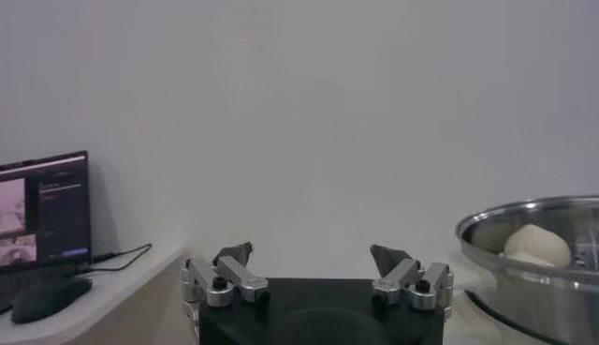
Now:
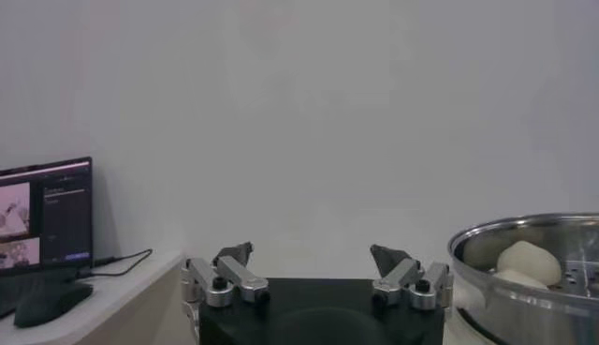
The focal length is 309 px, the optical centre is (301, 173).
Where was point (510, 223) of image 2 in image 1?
[517, 207]
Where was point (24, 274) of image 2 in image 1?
[22, 271]
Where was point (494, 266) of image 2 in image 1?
[502, 251]
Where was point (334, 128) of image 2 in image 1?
[335, 117]
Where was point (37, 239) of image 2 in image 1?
[34, 236]
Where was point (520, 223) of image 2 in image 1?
[528, 207]
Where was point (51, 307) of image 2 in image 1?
[50, 302]
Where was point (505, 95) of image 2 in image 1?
[508, 79]
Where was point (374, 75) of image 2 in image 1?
[375, 62]
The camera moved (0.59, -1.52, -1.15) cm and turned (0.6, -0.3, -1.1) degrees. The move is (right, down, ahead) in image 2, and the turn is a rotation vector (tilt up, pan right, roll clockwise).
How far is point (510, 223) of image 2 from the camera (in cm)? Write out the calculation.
Match in image 1: (517, 207)
Lens distortion: small
Without the rotation = (517, 207) rotated by (-0.6, 0.3, 1.1) degrees = (519, 215)
Parallax in x = 519 - 510 = 9 px, too small to triangulate
Depth ≈ 48.1 cm
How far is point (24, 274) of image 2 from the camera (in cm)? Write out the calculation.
Match in image 1: (22, 271)
Lens distortion: small
Without the rotation = (22, 271) rotated by (-0.6, 0.3, 1.1) degrees = (22, 269)
Parallax in y = 269 - 274 = -5 px, too small to triangulate
Depth ≈ 69.4 cm
